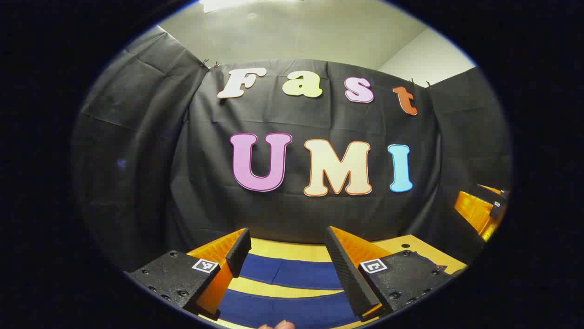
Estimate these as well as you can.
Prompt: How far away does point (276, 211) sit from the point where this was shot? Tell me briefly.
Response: Roughly 0.658 meters from the viewpoint.

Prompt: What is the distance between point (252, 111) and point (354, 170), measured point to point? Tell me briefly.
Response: Estimated: 0.594 meters.

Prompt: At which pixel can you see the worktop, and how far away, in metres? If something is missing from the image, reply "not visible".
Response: (290, 250), 0.621 meters

